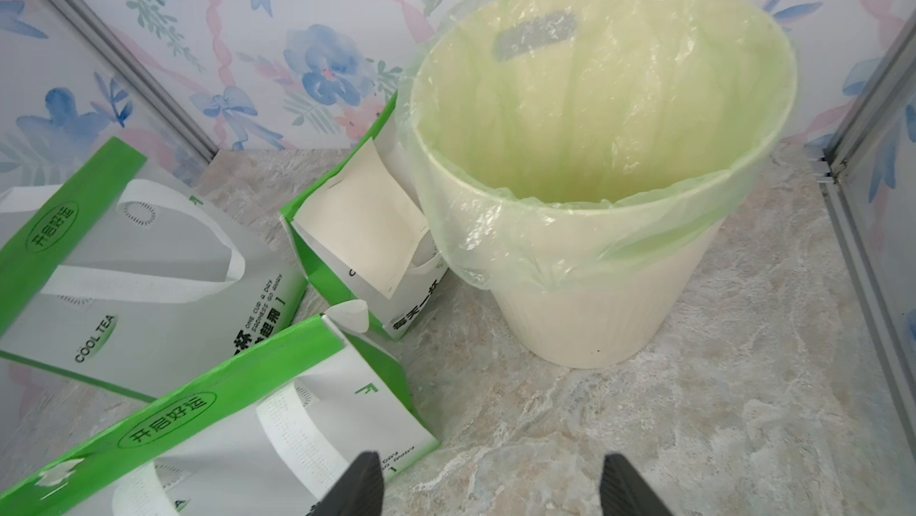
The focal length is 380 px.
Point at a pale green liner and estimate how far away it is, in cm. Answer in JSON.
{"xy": [568, 231], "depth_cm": 19.5}
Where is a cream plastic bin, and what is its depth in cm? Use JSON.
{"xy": [598, 314], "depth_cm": 32.2}
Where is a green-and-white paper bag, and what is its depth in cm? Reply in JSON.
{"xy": [405, 310], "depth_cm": 47.1}
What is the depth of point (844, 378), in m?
0.411
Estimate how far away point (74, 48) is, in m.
0.638
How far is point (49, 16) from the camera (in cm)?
60.4
